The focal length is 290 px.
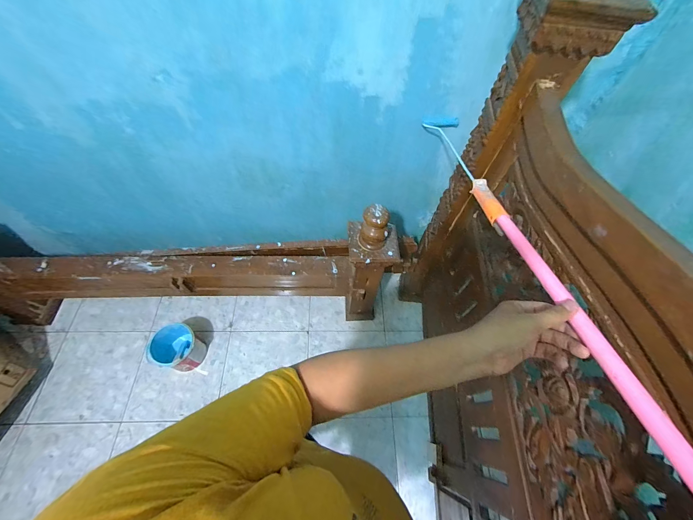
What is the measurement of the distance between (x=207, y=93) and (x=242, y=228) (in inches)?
24.99

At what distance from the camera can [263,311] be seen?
153.0cm

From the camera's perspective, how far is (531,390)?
54.7 centimetres

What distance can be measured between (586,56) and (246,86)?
785mm

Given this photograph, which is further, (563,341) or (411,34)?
(411,34)

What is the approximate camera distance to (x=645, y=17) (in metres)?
0.472

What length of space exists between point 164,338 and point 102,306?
0.462 m

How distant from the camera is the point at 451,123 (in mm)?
943

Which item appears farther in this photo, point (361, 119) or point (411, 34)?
point (361, 119)

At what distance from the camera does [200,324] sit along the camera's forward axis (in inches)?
59.88

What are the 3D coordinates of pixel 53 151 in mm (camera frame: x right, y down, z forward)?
(-1033, -382, 1024)

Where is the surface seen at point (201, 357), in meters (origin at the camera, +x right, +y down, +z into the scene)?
(-0.692, 0.468, 1.392)

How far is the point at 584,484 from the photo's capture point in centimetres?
42.5

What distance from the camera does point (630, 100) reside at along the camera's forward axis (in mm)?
799

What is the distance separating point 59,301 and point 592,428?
6.562 ft

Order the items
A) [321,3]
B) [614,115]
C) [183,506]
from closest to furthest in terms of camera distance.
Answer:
[183,506]
[321,3]
[614,115]

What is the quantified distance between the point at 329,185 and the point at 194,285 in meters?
0.713

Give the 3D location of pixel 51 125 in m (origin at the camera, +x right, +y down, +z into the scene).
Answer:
(-0.915, -0.415, 0.902)

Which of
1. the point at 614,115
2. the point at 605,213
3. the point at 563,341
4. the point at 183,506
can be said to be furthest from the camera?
the point at 614,115

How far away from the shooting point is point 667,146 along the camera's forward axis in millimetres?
716

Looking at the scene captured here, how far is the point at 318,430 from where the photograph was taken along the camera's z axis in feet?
4.076

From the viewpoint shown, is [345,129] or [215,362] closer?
[345,129]

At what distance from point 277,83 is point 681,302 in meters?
0.925
